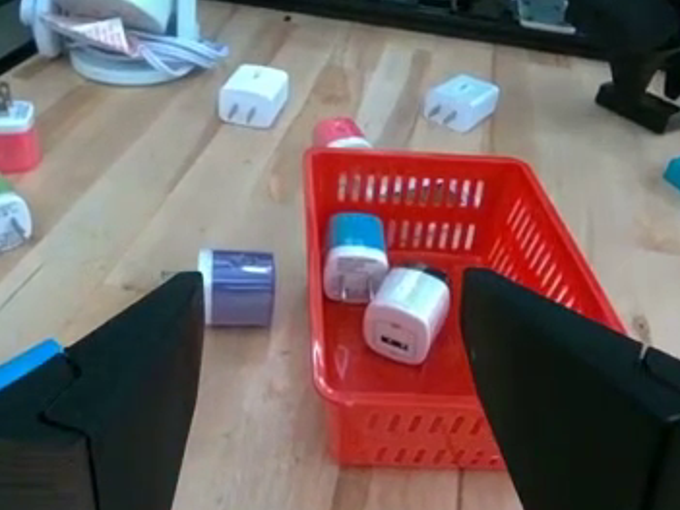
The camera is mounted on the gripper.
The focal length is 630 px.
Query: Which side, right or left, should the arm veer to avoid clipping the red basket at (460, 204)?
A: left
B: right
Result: A
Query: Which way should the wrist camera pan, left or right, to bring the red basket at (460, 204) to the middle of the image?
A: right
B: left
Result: A
